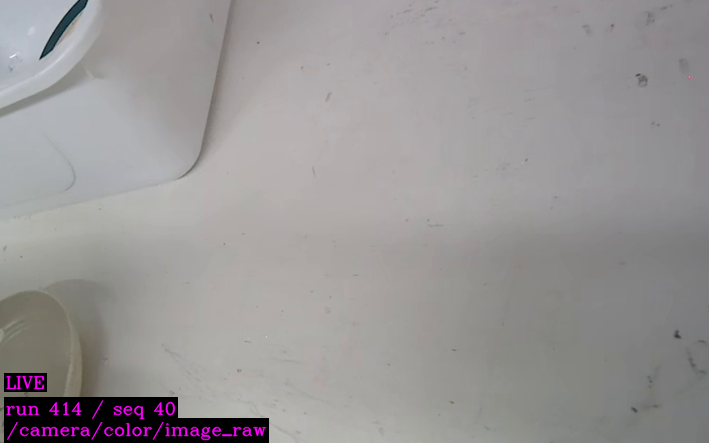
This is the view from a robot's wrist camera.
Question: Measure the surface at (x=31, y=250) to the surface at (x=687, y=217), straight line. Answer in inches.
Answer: 19.6

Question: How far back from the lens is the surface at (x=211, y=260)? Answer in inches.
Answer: 13.5

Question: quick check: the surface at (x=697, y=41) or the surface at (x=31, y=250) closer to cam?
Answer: surface at (x=697, y=41)

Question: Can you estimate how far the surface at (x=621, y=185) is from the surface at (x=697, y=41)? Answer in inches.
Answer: 3.4

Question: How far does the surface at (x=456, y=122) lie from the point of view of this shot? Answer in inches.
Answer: 13.3

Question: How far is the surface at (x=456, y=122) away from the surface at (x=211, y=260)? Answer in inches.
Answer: 7.3

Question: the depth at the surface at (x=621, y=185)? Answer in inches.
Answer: 11.4

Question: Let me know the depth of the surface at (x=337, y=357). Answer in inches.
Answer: 11.1

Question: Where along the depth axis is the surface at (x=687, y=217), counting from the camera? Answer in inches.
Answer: 10.7

